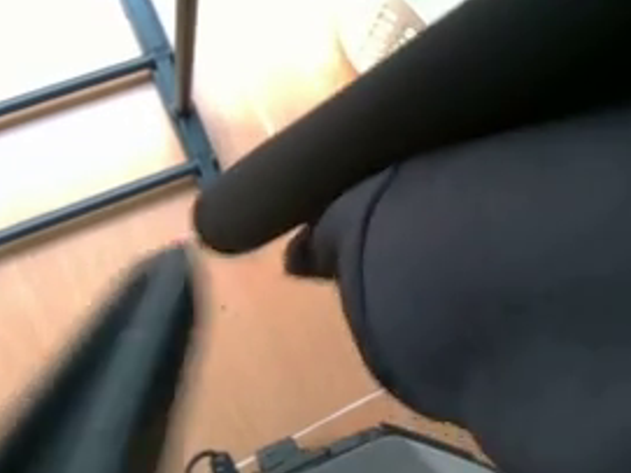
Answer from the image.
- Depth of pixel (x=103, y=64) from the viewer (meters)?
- roughly 1.125 m
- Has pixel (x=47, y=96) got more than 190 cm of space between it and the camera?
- no
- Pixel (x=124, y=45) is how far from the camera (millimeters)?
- roughly 1133 mm
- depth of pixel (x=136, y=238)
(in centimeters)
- roughly 111.5 cm
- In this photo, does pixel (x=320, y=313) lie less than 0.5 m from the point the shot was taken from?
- no
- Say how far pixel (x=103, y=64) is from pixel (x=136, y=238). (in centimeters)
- roughly 25.1 cm
